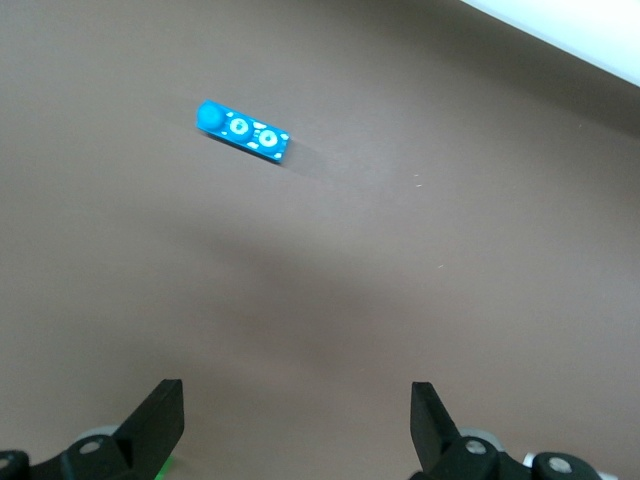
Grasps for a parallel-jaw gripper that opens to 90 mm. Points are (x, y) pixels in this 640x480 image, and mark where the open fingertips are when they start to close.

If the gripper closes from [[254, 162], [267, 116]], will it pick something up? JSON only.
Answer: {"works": true}

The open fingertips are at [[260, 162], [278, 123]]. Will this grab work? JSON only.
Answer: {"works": true}

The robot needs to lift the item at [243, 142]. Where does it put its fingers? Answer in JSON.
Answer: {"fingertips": [[237, 155], [254, 110]]}

